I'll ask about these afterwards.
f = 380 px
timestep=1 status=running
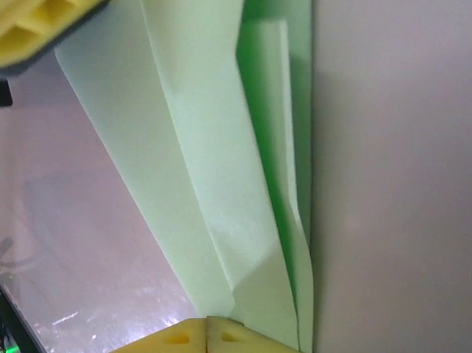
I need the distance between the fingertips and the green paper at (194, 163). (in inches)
~1.7 in
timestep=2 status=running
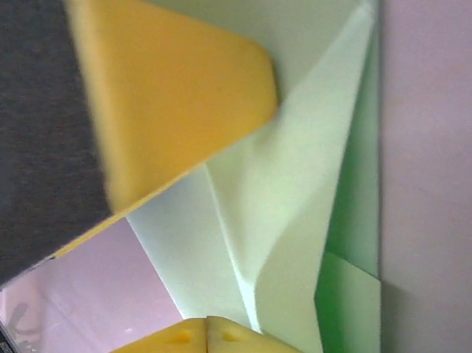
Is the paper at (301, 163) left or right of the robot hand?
right
